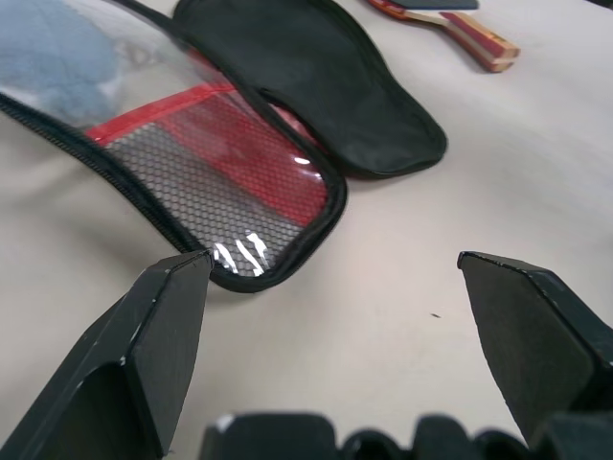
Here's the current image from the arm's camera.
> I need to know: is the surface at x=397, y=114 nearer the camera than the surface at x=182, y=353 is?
Nope.
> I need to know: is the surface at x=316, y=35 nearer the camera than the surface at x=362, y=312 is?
Nope.
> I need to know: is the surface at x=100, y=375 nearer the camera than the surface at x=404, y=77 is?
Yep.
